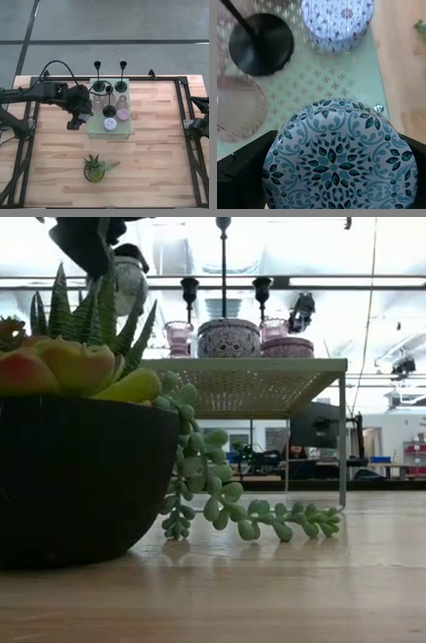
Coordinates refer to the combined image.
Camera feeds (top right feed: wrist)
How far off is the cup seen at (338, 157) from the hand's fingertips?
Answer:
about 0.039 m
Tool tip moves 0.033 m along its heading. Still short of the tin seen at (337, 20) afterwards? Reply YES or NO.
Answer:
YES
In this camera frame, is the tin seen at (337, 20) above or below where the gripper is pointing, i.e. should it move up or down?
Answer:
up
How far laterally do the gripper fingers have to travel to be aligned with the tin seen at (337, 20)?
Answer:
0.007 m to the right
